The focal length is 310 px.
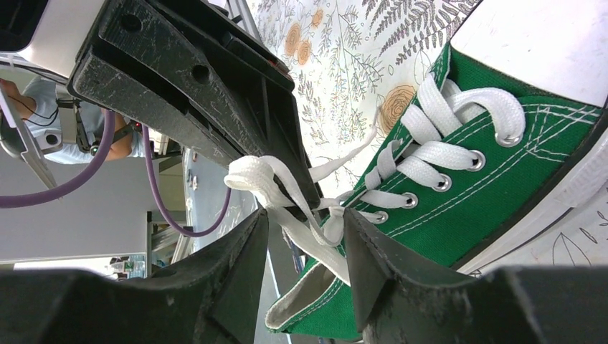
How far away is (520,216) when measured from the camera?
0.133 m

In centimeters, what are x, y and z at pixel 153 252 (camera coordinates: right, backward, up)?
(-107.0, -215.3, -53.9)

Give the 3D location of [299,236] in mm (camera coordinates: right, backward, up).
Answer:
(-4, -150, -30)

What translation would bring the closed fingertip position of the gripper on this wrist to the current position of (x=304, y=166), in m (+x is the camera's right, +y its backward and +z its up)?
(-0.001, -0.017, 0.023)

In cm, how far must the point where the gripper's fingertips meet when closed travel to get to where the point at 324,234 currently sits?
1.6

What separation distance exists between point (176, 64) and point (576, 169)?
0.169 m

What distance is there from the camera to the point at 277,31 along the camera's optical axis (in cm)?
43.0

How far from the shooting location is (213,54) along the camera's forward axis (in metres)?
0.154

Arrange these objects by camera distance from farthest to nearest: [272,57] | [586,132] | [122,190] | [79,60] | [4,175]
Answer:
[122,190]
[4,175]
[272,57]
[79,60]
[586,132]

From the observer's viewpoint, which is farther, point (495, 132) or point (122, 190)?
point (122, 190)

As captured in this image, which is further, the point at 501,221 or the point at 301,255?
the point at 301,255

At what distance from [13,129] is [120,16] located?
726mm

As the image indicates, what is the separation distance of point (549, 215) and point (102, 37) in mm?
201

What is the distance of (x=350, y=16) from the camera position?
0.937 feet

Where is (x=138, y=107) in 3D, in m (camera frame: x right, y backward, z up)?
(-0.078, -0.143, 0.032)

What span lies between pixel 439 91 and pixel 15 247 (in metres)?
2.354

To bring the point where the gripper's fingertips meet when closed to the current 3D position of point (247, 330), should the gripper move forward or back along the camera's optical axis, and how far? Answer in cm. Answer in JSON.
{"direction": "back", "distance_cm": 5.1}

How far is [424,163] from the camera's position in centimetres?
14.7

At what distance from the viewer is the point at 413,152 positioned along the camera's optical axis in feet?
0.508

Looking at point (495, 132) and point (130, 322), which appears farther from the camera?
point (495, 132)

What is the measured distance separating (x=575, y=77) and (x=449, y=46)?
0.054 m

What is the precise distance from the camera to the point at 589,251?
0.434 feet

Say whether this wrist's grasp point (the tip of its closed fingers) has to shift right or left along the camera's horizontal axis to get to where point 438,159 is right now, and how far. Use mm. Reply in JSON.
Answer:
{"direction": "right", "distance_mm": 61}

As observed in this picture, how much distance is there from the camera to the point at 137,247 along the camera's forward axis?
2.058m

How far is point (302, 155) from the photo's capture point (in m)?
0.171

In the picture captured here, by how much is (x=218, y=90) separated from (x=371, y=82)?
0.507ft

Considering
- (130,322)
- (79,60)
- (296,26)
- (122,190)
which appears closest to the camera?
(130,322)
